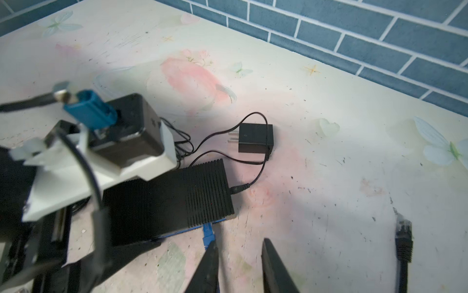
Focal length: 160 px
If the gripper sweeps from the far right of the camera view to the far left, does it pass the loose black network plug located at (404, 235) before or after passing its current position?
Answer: before
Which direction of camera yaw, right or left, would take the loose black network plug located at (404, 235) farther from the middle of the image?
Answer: left
